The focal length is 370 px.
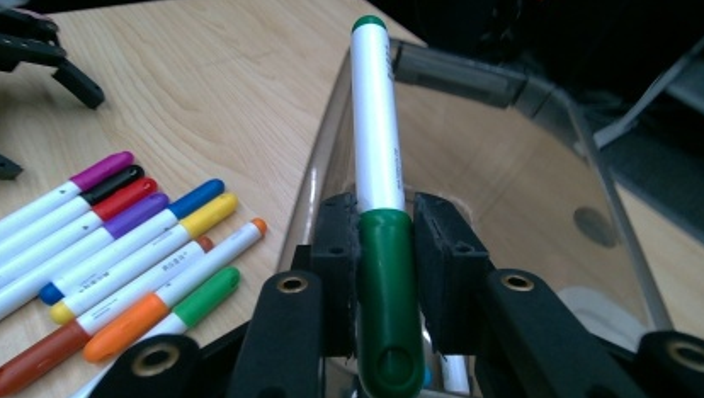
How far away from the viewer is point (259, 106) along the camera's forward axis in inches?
15.18

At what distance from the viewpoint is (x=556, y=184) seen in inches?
9.83

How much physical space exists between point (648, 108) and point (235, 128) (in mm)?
2053

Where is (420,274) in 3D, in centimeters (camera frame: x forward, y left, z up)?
(8.8, -1.6, -1.8)

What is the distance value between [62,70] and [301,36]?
271 millimetres

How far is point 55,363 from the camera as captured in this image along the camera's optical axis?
20.7 cm

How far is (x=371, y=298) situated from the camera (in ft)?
0.282

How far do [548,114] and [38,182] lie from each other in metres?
0.387

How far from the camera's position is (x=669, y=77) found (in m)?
1.477

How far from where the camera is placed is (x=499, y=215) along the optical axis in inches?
12.65

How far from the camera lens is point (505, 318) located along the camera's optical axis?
6.0cm

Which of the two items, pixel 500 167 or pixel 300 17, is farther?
pixel 300 17

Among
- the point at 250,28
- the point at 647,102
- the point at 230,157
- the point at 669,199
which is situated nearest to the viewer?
the point at 230,157

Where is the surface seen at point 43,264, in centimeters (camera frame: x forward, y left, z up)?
(23.3, 19.5, -4.2)

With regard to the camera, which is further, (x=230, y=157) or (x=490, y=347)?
(x=230, y=157)

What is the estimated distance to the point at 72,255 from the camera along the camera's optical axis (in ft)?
0.788

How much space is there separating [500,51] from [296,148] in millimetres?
1789
